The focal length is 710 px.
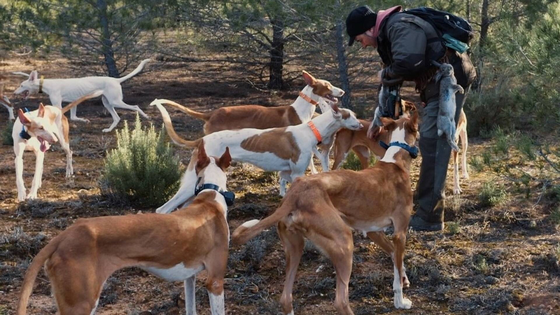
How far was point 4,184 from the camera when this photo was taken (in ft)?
29.8

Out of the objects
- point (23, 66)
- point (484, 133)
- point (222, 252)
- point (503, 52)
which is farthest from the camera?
point (23, 66)

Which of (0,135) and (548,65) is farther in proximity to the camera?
(0,135)

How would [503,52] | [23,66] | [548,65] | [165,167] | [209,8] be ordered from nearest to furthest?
[548,65] < [503,52] < [165,167] < [209,8] < [23,66]

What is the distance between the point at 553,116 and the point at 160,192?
423 cm

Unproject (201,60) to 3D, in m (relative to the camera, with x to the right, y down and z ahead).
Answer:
(-1.69, -2.08, 15.29)

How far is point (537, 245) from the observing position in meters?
6.55

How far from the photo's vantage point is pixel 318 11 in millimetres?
11727

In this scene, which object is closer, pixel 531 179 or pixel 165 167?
pixel 531 179

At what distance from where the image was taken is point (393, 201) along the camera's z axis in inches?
219

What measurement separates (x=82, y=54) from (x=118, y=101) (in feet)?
8.99

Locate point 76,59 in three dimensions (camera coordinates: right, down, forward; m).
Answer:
(-4.53, -2.19, 15.89)

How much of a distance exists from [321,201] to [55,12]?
1167 centimetres

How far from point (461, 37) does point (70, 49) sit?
10.8m

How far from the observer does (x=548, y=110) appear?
240 inches

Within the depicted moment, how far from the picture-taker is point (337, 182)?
5.20m

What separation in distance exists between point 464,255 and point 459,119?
2079 mm

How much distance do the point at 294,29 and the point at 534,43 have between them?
8.58 m

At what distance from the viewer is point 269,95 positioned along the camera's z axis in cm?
1502

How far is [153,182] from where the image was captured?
8078 mm

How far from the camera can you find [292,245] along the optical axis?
16.7 feet

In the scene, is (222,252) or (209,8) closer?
(222,252)

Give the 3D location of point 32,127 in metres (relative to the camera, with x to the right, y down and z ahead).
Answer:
(-2.88, -0.35, 8.32)
